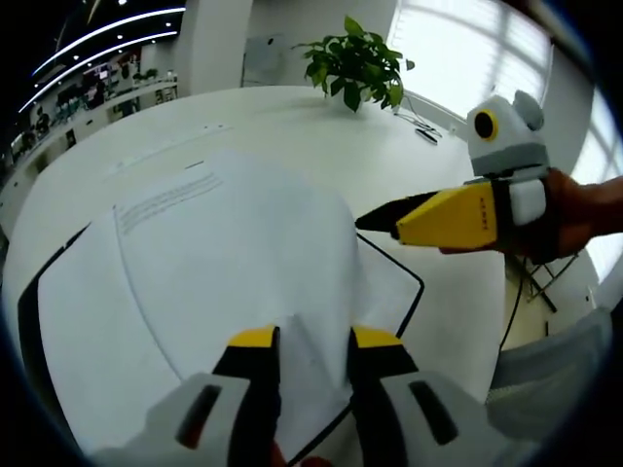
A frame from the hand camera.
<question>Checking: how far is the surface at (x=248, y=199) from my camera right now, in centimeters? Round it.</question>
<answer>20 centimeters, roughly.</answer>
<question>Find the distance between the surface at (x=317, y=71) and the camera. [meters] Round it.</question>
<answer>0.54 meters, roughly.</answer>
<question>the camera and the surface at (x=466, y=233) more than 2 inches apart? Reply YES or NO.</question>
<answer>YES</answer>
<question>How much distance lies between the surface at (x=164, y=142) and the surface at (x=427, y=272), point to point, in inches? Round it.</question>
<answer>Roughly 19 inches.</answer>
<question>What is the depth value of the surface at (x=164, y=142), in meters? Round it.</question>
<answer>It's roughly 0.30 meters from the lens.</answer>
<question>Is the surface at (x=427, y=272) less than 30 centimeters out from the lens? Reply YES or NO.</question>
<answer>YES</answer>
